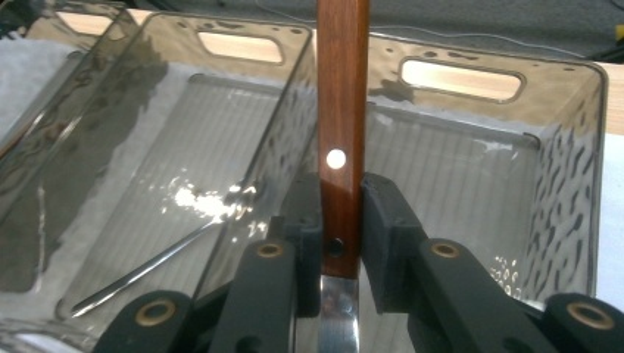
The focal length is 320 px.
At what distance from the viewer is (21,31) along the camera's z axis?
0.35 metres

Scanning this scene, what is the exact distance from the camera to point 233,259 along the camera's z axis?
20.0 cm

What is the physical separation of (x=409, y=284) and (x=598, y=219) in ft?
0.46

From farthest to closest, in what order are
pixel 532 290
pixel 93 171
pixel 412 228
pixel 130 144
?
pixel 130 144, pixel 93 171, pixel 532 290, pixel 412 228

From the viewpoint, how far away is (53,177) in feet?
0.77

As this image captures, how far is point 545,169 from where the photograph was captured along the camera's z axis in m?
0.23

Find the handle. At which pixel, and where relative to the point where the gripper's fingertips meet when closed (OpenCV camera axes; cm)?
(342,125), offset (-0.1, -2.0, -3.0)

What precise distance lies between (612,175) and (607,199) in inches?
0.83

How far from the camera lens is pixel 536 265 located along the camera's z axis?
7.91 inches

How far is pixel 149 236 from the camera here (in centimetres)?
27.1

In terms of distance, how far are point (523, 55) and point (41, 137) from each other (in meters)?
0.35

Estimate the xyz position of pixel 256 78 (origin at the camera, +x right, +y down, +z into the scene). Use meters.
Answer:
(-0.055, -0.098, 0.321)

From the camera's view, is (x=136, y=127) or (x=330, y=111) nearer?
(x=330, y=111)

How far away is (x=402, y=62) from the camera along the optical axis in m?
0.24

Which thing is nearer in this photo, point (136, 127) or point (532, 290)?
point (532, 290)

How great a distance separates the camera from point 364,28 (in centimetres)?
7.8

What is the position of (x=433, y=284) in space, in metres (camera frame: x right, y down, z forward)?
(0.023, 0.020, 0.060)

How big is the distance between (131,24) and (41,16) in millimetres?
146
